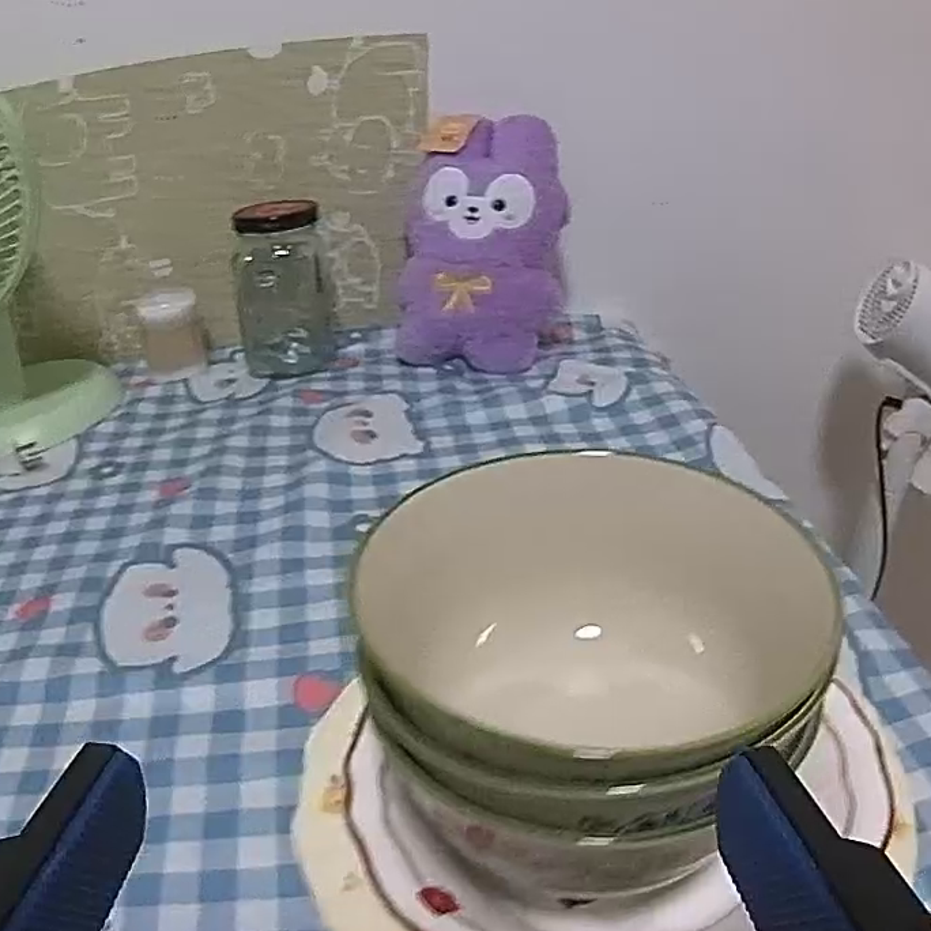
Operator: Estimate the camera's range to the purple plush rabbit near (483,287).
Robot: 643 mm from the camera.
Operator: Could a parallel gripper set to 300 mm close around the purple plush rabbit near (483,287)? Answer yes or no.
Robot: yes
